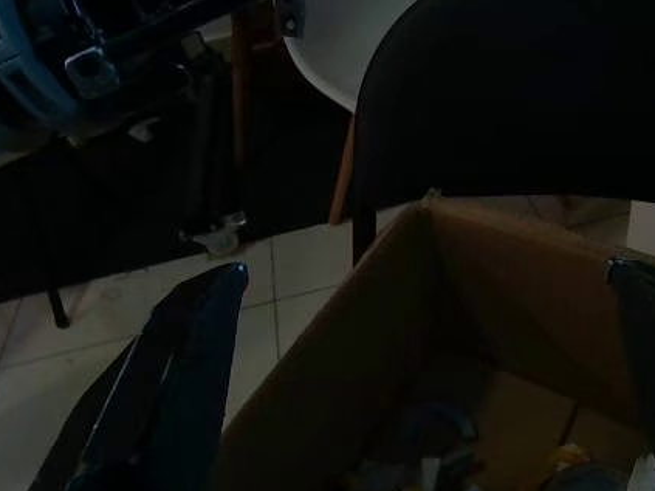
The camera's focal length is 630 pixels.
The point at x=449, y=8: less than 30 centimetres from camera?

No.

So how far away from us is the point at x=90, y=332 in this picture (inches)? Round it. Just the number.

49

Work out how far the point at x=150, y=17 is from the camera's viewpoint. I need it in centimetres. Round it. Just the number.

17

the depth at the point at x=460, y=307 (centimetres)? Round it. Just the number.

51

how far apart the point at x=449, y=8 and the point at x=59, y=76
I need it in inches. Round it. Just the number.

14

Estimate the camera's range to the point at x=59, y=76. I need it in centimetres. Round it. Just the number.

18

